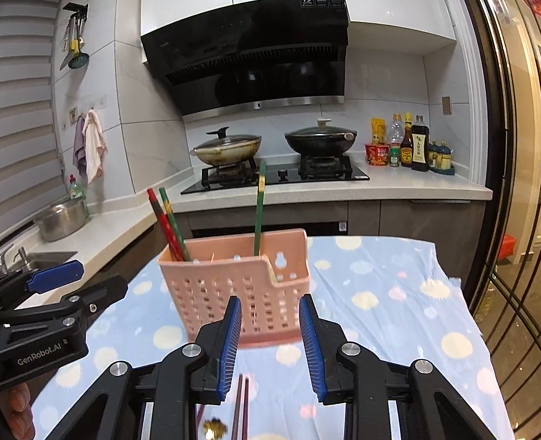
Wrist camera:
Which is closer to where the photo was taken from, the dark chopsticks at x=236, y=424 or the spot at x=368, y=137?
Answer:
dark chopsticks at x=236, y=424
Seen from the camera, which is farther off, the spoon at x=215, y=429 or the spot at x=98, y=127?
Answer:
spot at x=98, y=127
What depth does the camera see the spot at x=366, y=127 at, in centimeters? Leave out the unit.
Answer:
122.1
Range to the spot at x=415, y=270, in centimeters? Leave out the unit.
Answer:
42.9
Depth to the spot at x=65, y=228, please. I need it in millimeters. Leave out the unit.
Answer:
715
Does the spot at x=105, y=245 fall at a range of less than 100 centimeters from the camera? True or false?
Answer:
true
